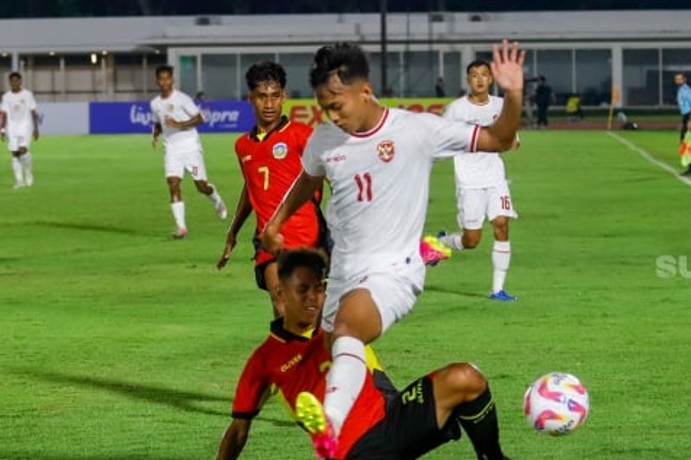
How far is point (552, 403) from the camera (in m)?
8.406
